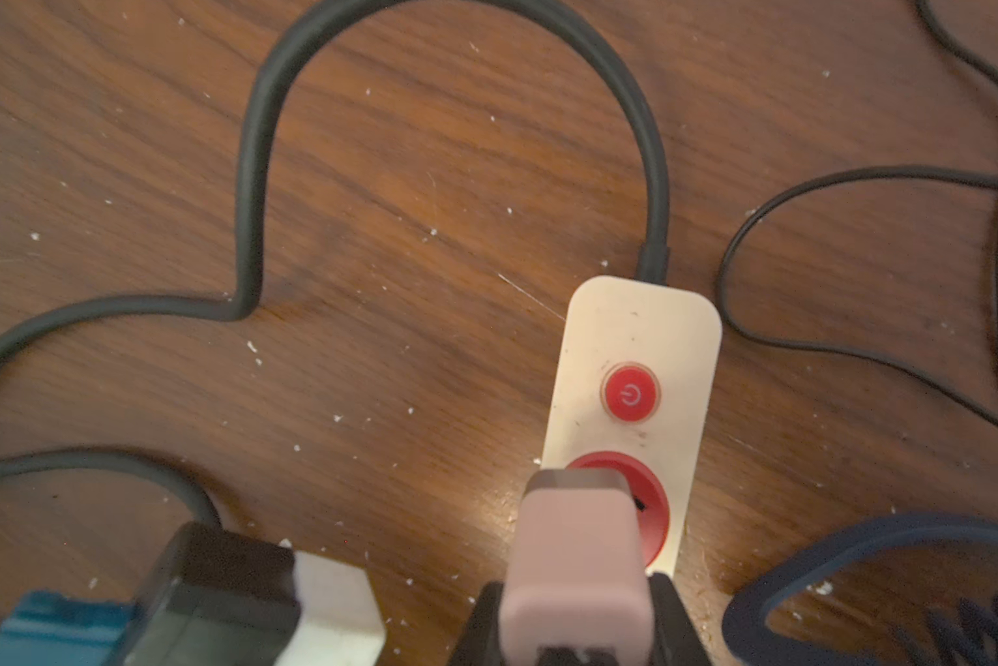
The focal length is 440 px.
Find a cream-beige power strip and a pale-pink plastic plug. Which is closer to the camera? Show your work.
Cream-beige power strip: at (633, 327), depth ~ 14.5 cm
Pale-pink plastic plug: at (573, 543), depth ~ 7.9 cm
Compare the depths: 7.9 < 14.5
Closer: pale-pink plastic plug
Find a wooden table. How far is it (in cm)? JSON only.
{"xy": [390, 162], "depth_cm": 16.0}
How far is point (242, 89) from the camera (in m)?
0.165
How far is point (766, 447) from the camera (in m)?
0.152
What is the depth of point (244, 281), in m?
0.157
